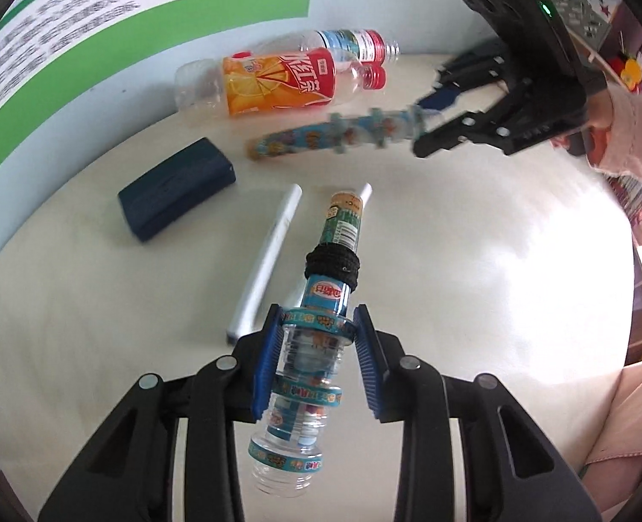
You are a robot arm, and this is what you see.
Check: pixel 241,310 nearer than 10 inches to camera? Yes or no? Yes.
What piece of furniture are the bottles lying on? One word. Table
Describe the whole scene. A black gripper with blue pads reaches over a pale, rounded table toward a clear tube-like container with blue printed bands and a black band around it. A second black gripper, with a hand near it, is at a similar container at the upper right. Plastic bottles, a dark block and a white stick-like object also lie on the table.
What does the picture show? Two black grippers are at clear containers with blue printed bands on a pale table, with plastic bottles and a dark block nearby.
